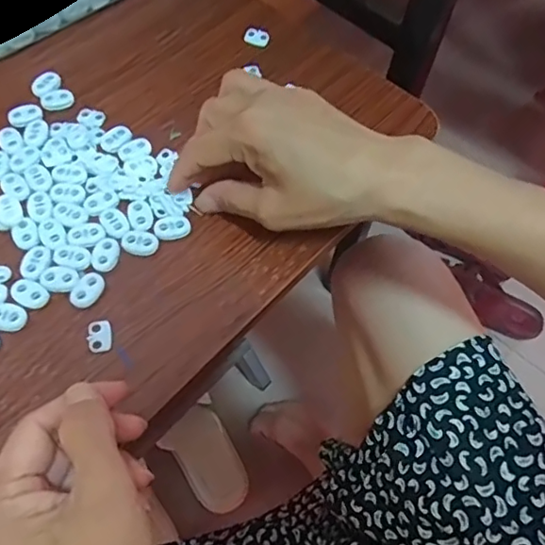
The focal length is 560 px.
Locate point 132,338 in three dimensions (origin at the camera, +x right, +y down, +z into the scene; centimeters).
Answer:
(-8.2, 3.8, 32.5)

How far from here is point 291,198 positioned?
1.018 feet

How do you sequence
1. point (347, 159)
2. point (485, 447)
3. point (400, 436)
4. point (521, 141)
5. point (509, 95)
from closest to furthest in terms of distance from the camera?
point (347, 159) < point (485, 447) < point (400, 436) < point (521, 141) < point (509, 95)

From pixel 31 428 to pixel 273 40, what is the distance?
1.118 feet

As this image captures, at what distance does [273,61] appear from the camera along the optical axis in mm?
446

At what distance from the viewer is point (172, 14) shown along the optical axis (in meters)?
0.46

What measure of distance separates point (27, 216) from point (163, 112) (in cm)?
12.5

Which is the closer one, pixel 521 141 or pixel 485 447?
pixel 485 447

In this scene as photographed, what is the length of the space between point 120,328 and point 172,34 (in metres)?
0.26

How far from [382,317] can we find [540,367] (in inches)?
22.20

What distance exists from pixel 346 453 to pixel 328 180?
11.73 inches

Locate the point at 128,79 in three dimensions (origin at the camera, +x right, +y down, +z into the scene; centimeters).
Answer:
(-10.9, -14.6, 42.4)

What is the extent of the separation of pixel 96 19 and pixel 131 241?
0.22 m

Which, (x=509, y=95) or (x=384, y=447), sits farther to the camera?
(x=509, y=95)

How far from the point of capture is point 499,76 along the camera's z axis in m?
1.26

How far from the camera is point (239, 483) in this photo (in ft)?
2.52

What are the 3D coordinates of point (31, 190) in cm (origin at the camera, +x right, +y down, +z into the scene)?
(-15.6, -5.3, 36.3)

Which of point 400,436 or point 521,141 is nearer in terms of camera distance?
point 400,436

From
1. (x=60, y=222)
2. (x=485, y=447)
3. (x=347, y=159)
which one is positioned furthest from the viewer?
(x=485, y=447)

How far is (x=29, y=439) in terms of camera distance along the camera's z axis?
0.25 metres

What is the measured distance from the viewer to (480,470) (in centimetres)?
39.6

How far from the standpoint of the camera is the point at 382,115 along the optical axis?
0.42 meters

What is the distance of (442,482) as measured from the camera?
1.323 ft
